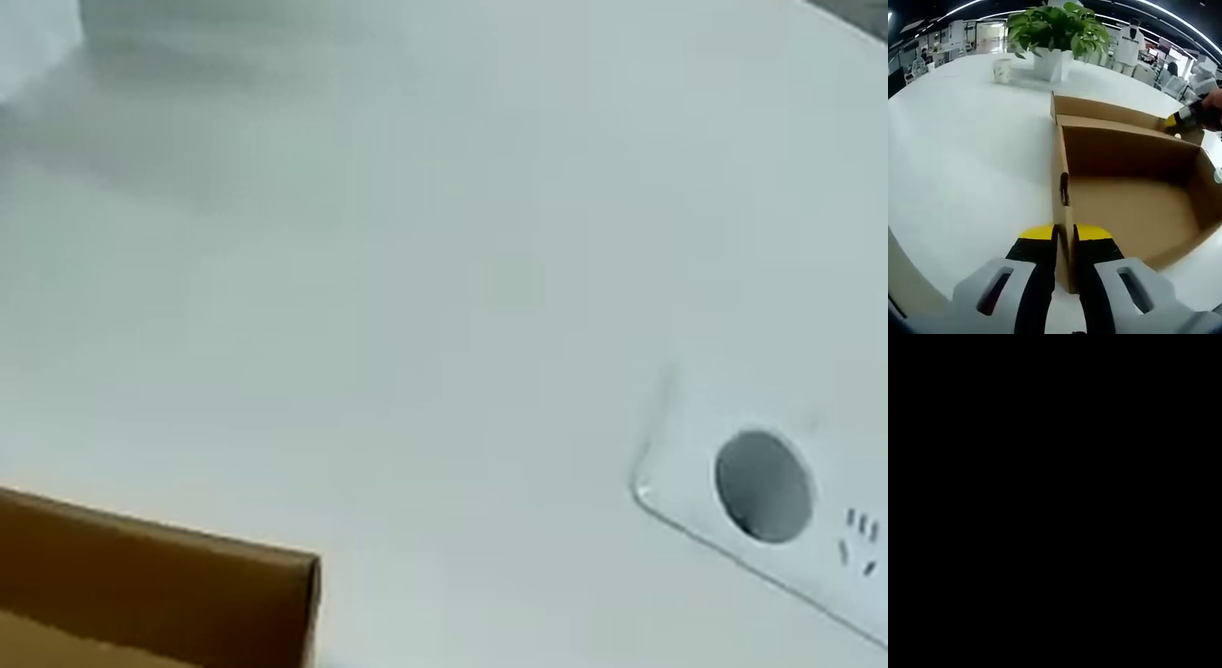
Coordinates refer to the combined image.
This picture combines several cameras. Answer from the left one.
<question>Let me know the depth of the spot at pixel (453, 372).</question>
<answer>approximately 222 mm</answer>
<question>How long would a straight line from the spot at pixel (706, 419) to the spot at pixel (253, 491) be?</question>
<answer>approximately 155 mm</answer>
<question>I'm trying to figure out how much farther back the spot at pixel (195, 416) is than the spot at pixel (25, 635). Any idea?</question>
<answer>approximately 74 mm</answer>
